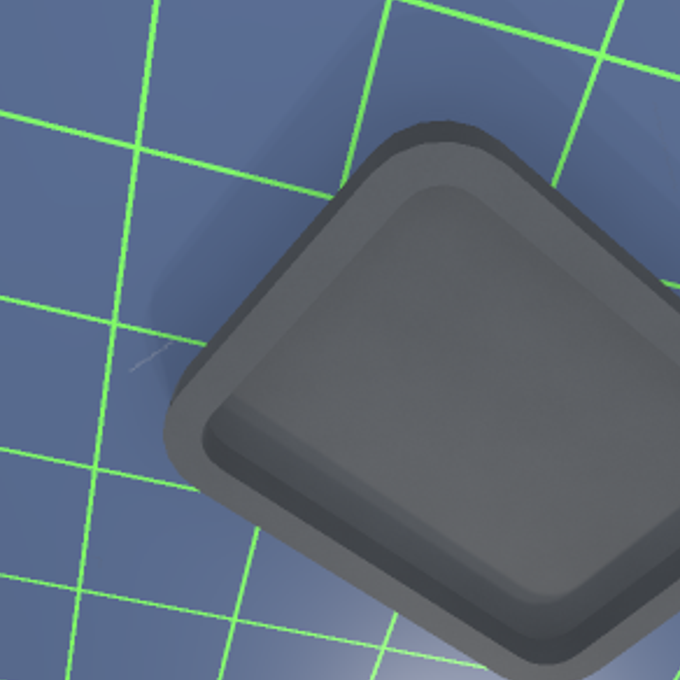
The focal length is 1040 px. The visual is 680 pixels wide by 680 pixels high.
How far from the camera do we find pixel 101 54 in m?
0.19

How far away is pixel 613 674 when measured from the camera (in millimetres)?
261

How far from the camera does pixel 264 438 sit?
0.23 metres

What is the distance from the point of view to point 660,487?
22.7cm

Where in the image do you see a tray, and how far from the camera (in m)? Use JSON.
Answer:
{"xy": [492, 415], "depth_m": 0.220}

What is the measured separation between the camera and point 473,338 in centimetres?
21.1

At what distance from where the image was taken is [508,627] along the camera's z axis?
0.820ft

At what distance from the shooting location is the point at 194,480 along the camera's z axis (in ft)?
0.73
